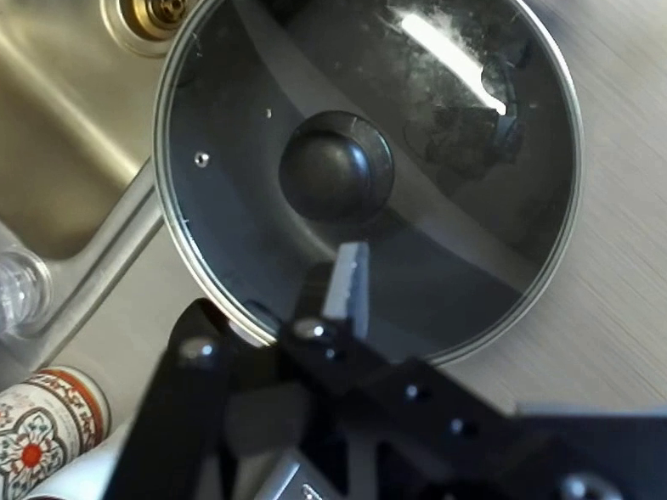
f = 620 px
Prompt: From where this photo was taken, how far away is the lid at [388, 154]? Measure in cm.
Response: Roughly 30.4 cm.

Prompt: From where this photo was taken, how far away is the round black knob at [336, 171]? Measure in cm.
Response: Roughly 28.6 cm.

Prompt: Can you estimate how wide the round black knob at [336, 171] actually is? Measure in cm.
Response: Roughly 5.3 cm.

